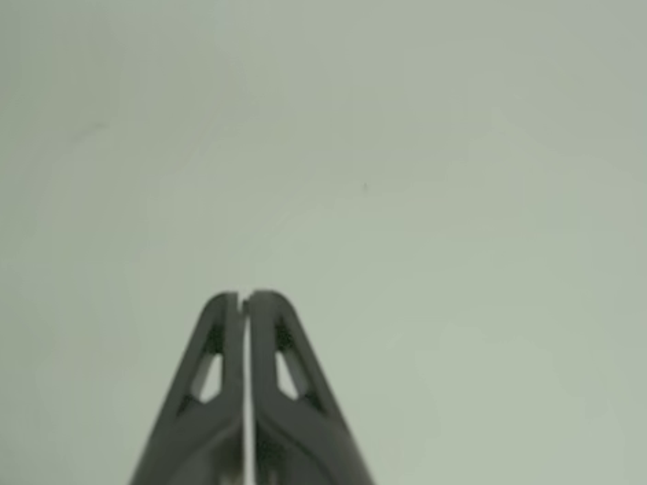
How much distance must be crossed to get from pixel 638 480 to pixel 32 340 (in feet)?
2.274

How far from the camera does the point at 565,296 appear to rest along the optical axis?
687 mm

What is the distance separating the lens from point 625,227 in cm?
65.7

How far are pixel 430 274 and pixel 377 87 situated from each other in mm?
191

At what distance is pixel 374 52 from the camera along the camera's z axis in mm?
555

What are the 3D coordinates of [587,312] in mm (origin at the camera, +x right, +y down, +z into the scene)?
(257, 69, 698)

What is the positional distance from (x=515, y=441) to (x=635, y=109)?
375 millimetres

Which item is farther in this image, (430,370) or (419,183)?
(430,370)

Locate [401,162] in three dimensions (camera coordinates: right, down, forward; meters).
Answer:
(0.067, -0.070, 0.602)

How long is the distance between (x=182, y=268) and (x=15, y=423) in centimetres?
27.7

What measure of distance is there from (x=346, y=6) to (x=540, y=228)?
274mm

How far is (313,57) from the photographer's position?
55.0cm

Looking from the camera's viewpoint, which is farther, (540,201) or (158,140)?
(540,201)

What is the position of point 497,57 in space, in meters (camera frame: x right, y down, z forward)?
(0.140, -0.151, 0.569)

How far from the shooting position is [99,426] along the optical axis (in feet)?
2.318

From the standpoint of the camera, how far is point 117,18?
516 millimetres

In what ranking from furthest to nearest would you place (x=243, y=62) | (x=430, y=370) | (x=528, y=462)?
(x=528, y=462) > (x=430, y=370) > (x=243, y=62)

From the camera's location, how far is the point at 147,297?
637 mm

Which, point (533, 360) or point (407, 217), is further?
point (533, 360)

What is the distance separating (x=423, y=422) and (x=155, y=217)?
37.0 centimetres

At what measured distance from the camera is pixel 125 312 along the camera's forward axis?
0.643 metres

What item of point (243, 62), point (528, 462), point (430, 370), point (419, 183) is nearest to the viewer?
point (243, 62)

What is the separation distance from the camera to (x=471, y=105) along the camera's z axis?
0.586 metres
